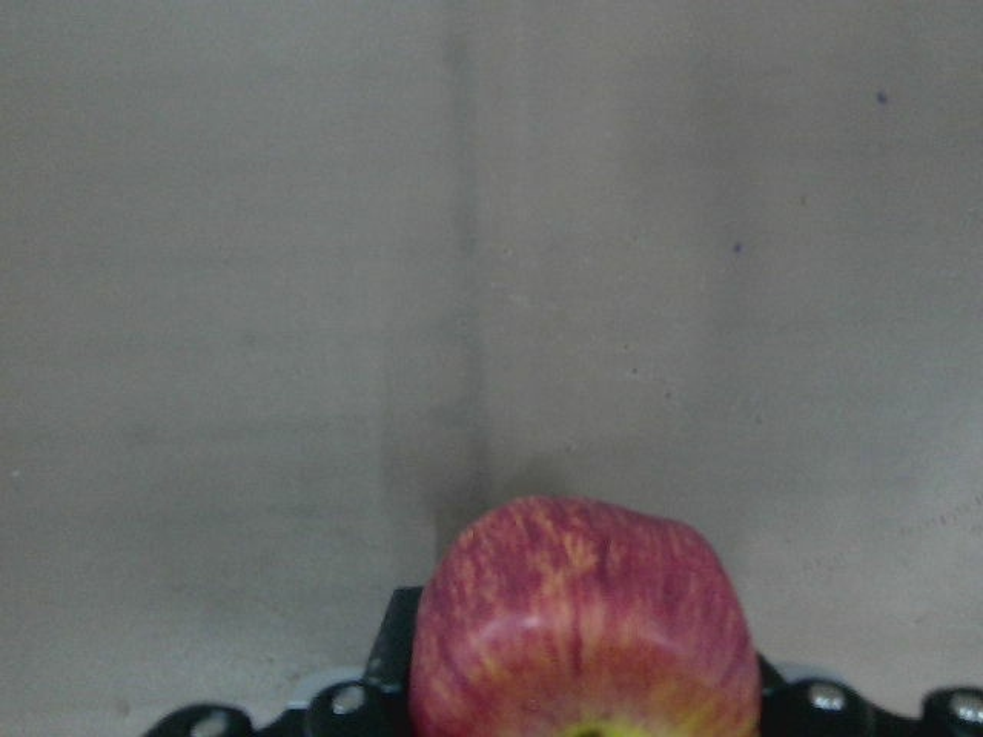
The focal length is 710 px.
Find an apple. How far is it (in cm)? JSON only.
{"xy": [578, 618], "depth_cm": 11.0}
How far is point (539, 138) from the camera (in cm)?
15.7
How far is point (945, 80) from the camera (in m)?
0.161
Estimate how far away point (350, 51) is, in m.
0.154
